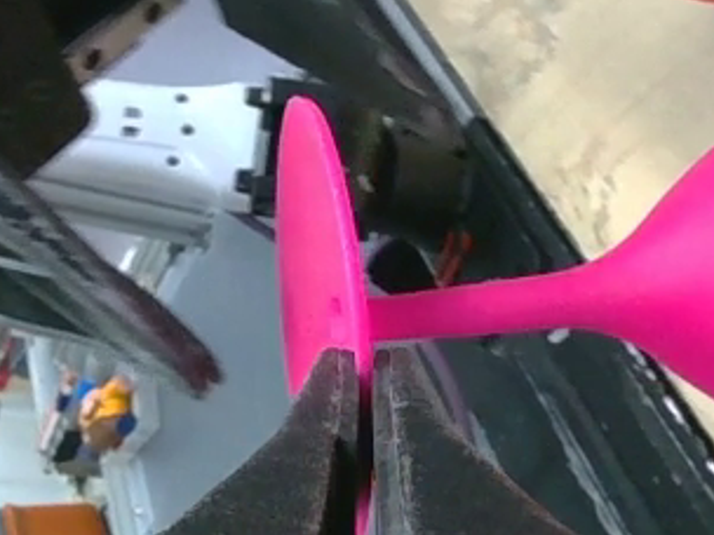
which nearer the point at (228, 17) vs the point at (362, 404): the point at (362, 404)
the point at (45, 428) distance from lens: 1.370m
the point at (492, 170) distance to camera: 0.619m
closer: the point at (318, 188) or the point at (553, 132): the point at (318, 188)
